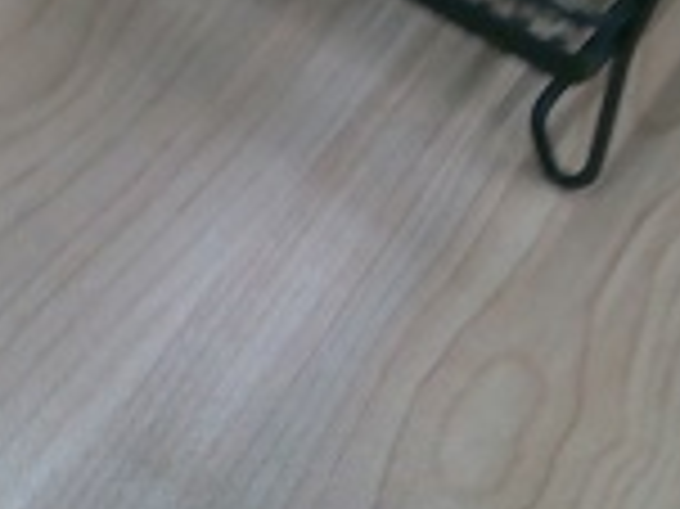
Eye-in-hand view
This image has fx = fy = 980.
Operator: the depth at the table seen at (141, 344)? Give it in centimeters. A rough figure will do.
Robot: around 15 centimeters
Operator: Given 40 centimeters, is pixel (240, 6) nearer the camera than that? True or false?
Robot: true
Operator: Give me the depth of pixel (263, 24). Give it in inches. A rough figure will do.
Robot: around 7 inches
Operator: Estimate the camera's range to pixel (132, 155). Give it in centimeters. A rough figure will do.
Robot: around 17 centimeters
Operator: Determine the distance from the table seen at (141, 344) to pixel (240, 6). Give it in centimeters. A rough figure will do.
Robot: around 7 centimeters
